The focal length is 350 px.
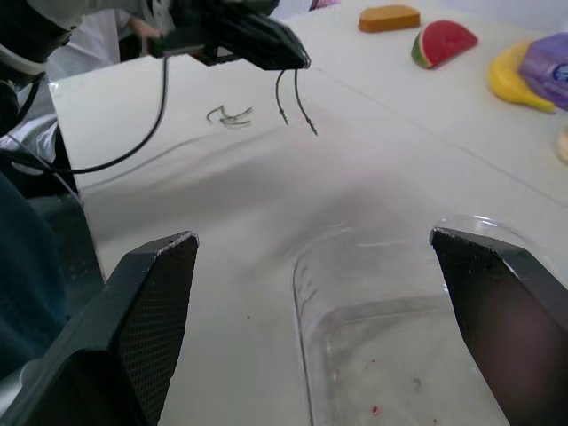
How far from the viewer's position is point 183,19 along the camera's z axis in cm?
24.6

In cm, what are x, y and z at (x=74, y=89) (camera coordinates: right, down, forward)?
(-35.4, -21.4, 58.9)

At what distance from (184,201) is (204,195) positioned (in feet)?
0.071

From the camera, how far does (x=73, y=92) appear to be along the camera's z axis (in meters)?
0.580

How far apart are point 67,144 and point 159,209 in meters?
0.201

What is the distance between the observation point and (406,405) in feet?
0.711

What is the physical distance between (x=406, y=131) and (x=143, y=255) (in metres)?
0.407

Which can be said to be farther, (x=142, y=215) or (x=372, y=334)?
(x=142, y=215)

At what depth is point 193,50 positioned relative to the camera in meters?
0.255

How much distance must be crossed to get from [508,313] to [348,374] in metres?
0.184

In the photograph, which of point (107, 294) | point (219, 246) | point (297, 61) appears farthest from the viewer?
point (219, 246)

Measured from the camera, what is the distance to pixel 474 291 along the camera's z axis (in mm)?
80

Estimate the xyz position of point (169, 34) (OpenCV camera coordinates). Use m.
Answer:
(-0.081, -0.128, 0.245)

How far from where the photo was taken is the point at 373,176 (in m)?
0.369

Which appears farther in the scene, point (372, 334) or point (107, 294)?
point (372, 334)

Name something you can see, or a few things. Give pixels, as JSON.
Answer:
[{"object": "thin green stem", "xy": [280, 110]}]

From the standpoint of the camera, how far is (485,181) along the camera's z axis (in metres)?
0.353

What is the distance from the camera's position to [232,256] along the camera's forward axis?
307 mm
